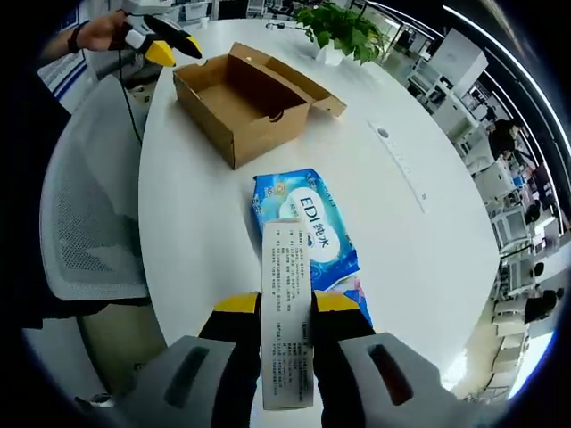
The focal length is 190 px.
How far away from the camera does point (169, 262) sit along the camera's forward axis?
0.229 meters

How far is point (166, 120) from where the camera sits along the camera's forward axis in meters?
0.328

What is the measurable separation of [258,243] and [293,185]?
100 millimetres

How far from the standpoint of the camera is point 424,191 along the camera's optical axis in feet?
1.303

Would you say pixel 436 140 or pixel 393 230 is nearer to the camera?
pixel 393 230

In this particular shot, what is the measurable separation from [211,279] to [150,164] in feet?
0.800

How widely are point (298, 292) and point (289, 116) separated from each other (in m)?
0.273

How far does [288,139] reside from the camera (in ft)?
1.148

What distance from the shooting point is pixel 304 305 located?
0.092m

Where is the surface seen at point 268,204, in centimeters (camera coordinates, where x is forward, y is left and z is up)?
(25.4, 2.3, 0.8)

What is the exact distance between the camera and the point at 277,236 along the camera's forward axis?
0.367ft

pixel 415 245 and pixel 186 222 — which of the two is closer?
pixel 186 222

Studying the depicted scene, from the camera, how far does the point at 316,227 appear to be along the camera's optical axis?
25.3 centimetres

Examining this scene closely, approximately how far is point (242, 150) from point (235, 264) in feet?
0.558

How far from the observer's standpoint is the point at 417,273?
0.983ft

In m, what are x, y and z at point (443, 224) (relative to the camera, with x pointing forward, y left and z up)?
(0.372, -0.422, -0.036)

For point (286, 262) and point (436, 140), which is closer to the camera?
point (286, 262)

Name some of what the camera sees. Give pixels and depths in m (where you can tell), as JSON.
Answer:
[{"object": "blue pack", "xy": [308, 223]}, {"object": "grey mesh chair", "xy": [89, 223]}, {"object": "slim white strip", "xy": [397, 160], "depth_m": 0.416}, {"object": "box", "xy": [241, 94], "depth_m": 0.395}]
